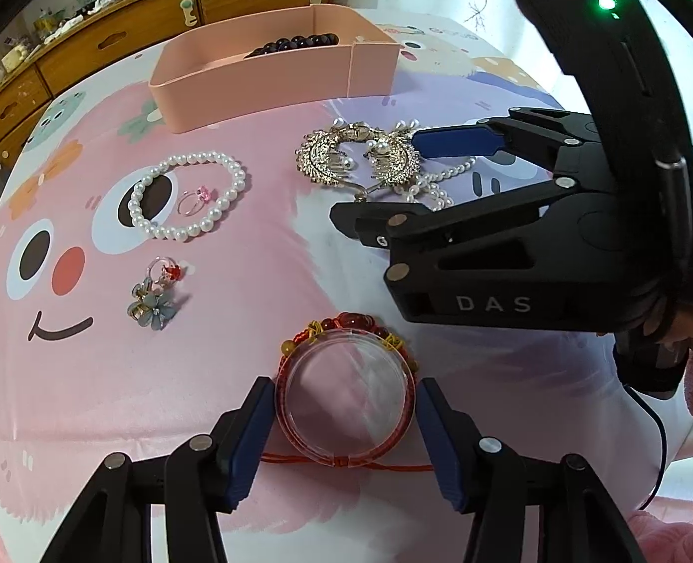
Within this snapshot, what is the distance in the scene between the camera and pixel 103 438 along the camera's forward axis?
10.3 centimetres

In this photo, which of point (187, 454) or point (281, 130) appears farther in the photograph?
point (281, 130)

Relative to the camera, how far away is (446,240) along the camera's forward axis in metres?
0.094

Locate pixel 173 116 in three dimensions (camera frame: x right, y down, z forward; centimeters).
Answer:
(-12.0, -12.0, 17.0)

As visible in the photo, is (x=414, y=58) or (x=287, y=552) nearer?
(x=287, y=552)

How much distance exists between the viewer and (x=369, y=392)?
0.125 metres

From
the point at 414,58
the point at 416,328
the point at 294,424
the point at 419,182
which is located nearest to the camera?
the point at 294,424

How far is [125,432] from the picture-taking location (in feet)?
0.349

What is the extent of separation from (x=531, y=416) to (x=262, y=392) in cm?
13.0

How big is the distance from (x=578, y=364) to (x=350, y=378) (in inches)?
5.30

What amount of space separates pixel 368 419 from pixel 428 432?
0.034m

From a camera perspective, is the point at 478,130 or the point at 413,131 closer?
the point at 478,130

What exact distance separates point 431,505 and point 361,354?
78 millimetres

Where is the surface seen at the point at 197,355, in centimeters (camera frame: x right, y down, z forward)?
(-6.8, 3.3, 12.6)

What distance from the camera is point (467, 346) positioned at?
0.137 m

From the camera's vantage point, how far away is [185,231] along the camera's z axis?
145 mm

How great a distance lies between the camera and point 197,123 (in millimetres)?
184

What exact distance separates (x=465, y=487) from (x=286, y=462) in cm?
8.0

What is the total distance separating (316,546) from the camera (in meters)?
0.095

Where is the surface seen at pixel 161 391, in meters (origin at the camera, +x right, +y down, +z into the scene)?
(-0.086, 0.049, 0.117)

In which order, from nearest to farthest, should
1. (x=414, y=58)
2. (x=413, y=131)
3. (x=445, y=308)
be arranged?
(x=445, y=308), (x=413, y=131), (x=414, y=58)

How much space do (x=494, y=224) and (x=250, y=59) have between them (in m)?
0.177

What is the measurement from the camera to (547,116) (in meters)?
0.124
